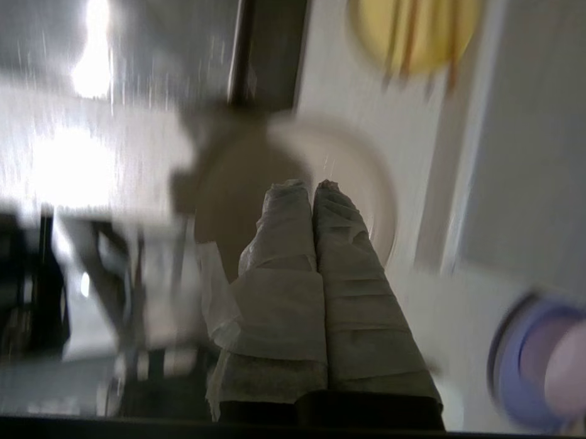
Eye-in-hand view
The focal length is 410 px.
Input: is there a plate here
Answer yes or no.
Output: yes
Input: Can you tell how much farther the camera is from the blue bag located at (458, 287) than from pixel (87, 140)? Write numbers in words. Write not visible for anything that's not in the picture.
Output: not visible
